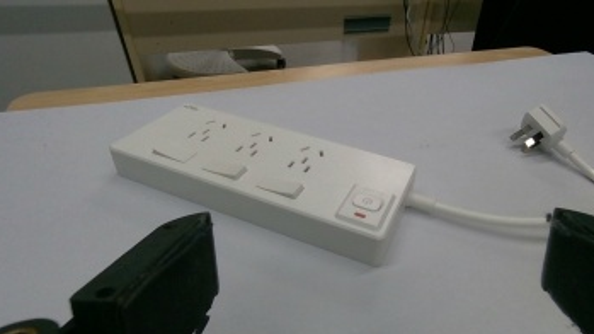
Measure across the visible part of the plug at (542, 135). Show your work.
Real span ≈ 3.8 cm
Edges: (524, 117), (554, 148)
Span in the image = √((554 − 524)² + (148 − 117)²) = 43 px
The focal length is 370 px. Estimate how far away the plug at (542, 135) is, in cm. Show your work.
Distance from the camera = focal length × real span / span in the image = 370 × 3.8 / 43 = 32.7 cm
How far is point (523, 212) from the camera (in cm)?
28.2
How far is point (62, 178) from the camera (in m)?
0.28
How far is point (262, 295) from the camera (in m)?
0.21
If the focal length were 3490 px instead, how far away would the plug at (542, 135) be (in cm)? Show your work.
Distance from the camera = focal length × real span / span in the image = 3490 × 3.8 / 43 = 308.4 cm
